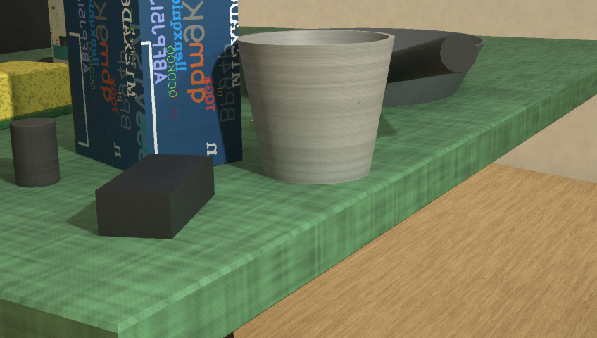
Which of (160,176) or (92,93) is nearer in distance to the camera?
(160,176)

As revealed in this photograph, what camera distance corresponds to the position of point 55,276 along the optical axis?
1.060ft

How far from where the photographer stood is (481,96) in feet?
2.32

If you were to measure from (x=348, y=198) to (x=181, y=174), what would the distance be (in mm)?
87

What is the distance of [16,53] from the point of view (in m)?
1.07

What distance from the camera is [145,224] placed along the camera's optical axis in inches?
14.32

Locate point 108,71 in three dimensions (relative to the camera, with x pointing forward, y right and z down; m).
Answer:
(0.473, -0.109, -0.056)

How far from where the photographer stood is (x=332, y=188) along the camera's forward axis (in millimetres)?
439

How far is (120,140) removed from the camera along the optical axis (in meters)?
0.48

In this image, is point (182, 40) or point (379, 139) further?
point (379, 139)

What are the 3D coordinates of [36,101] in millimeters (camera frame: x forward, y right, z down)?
(624, -198, -51)

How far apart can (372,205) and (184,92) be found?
0.12m

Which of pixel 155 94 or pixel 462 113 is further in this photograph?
pixel 462 113

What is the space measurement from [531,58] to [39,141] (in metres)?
0.66

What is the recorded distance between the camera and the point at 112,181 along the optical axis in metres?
0.38

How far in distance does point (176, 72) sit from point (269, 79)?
59 mm

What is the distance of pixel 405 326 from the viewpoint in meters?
2.41
